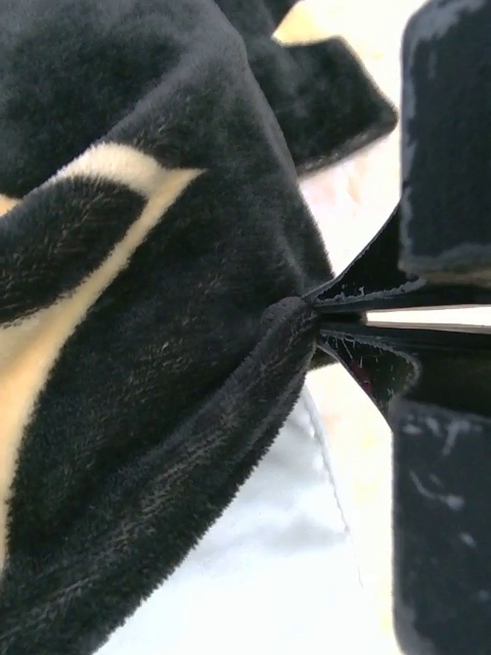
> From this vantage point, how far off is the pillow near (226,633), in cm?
Close to 19.5 cm.
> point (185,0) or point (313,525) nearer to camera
Point (185,0), I think.
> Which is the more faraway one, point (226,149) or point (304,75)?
That would be point (304,75).
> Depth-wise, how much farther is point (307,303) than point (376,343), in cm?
Point (307,303) is farther by 4.6 cm.
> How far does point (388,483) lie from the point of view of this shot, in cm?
Estimated at 22.3 cm.
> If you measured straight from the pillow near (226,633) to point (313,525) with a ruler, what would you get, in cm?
5.8 cm
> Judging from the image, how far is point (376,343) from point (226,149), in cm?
Best guess: 9.5 cm.
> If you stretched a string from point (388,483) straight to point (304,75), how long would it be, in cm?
Roughly 24.4 cm.
